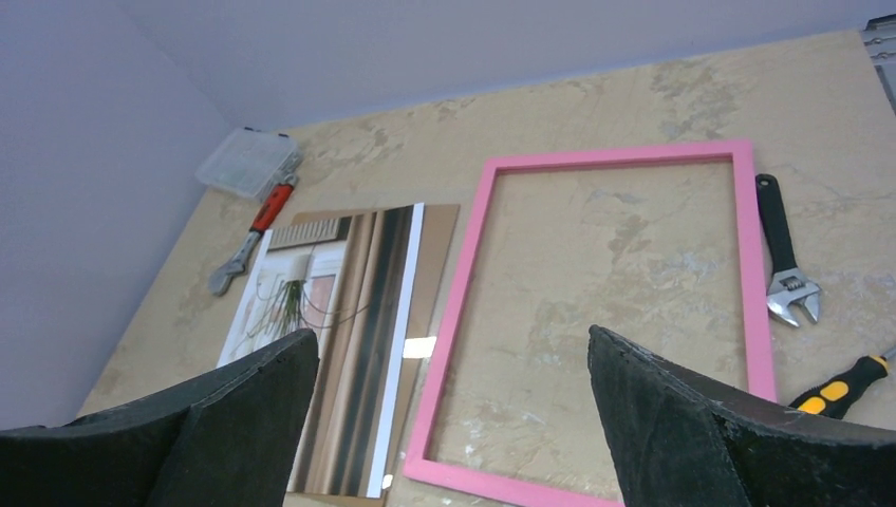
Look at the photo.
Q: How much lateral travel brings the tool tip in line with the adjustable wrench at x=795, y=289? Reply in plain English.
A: The sideways correction needed to align the end effector with the adjustable wrench at x=795, y=289 is 330 mm to the right.
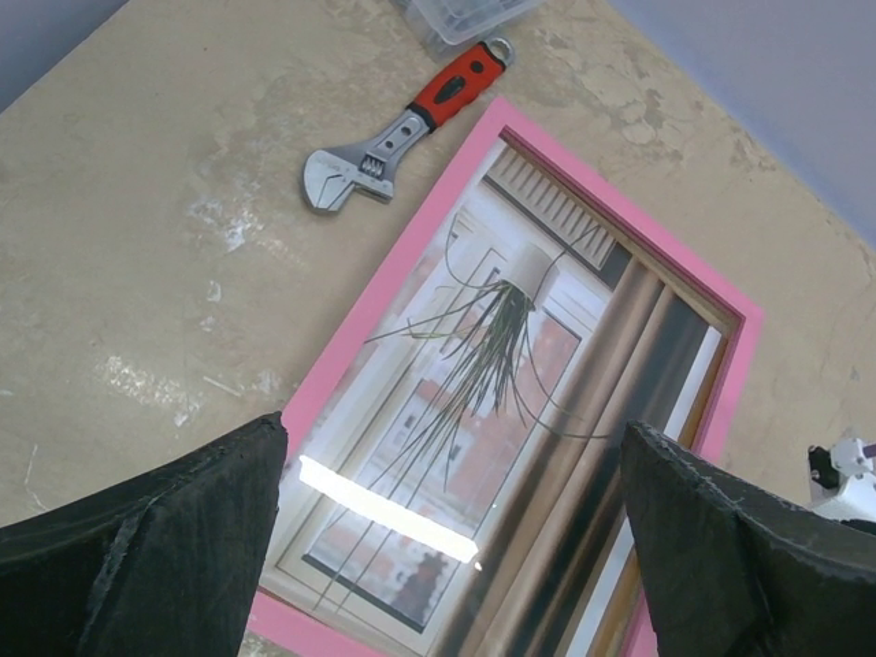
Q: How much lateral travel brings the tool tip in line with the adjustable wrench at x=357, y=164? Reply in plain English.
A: The sideways correction needed to align the end effector with the adjustable wrench at x=357, y=164 is 89 mm to the left.
